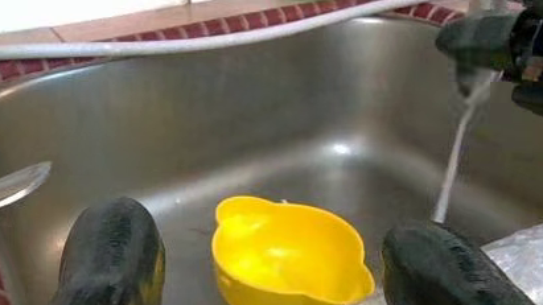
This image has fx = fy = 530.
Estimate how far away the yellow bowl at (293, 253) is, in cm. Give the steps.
True size ≈ 11.0 cm
Edges: (216, 276), (358, 234)
Size in pixels = √((358 − 216)² + (276 − 234)²) = 148 px
Depth = focal length × true size ÷ size in pixels = 530 × 11.0 ÷ 148 = 39.4 cm
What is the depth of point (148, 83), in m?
0.424
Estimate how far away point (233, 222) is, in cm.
40.4
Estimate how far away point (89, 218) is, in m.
0.096
